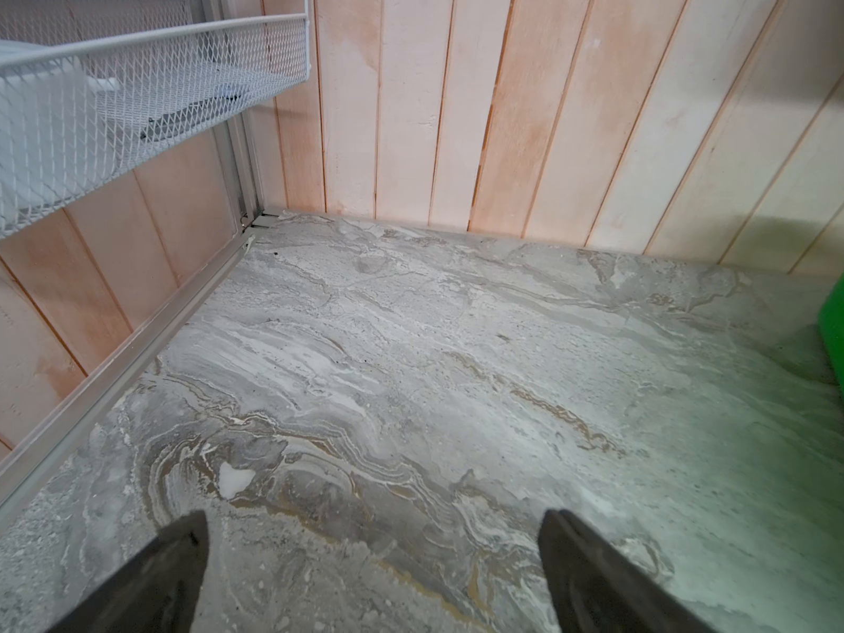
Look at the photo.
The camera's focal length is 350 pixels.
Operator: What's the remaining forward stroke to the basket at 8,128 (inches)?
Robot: about 3.1 inches
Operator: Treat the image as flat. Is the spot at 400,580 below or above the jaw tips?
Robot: below
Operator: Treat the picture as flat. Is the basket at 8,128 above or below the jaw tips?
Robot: above
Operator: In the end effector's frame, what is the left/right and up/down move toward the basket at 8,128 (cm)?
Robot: 12.9 centimetres to the left and 8.9 centimetres up
